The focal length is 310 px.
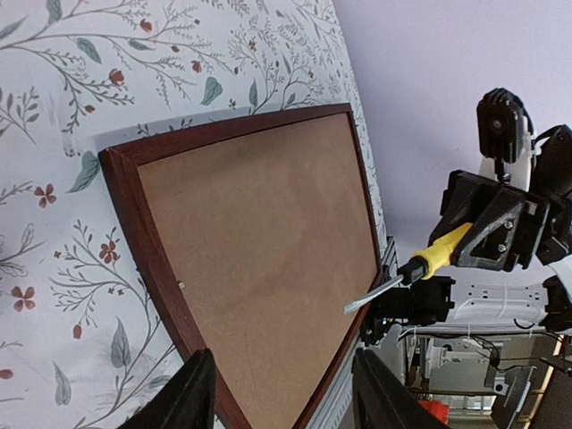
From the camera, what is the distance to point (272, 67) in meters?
0.321

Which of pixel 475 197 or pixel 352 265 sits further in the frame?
pixel 352 265

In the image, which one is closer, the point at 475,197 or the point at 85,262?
the point at 85,262

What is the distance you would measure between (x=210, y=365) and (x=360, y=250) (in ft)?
1.393

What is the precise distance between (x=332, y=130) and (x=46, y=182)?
37.2cm

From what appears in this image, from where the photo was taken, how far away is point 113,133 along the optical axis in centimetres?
16.2

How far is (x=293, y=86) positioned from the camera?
0.360 m

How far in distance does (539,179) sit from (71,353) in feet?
1.286

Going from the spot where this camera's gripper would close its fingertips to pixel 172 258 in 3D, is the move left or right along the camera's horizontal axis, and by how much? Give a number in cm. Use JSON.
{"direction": "left", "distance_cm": 7.1}

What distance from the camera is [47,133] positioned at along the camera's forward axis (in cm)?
12.7

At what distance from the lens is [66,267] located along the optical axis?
133 millimetres

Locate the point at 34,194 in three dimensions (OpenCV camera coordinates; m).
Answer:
(-0.128, -0.008, 0.121)

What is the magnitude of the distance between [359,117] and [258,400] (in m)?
0.532

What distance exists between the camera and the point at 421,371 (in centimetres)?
120.8

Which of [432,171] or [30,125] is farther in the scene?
[432,171]

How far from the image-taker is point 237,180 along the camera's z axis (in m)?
0.247

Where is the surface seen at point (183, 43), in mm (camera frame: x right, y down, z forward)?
(-80, -135, 213)

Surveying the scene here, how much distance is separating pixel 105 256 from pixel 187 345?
78mm

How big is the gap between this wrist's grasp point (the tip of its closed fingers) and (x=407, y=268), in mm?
104

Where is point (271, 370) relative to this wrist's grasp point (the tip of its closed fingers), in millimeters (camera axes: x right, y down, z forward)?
(-12, 99, 168)

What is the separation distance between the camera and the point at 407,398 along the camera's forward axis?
62 millimetres

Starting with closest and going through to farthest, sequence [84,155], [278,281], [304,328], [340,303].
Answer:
1. [84,155]
2. [278,281]
3. [304,328]
4. [340,303]

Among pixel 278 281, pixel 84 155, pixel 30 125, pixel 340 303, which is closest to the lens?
pixel 30 125

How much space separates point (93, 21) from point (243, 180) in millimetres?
171

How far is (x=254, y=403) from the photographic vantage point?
0.774ft

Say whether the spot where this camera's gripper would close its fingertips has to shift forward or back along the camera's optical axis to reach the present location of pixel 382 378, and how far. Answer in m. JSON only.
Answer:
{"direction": "back", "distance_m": 0.021}

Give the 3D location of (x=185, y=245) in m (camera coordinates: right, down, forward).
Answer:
(-0.065, 0.023, 0.196)
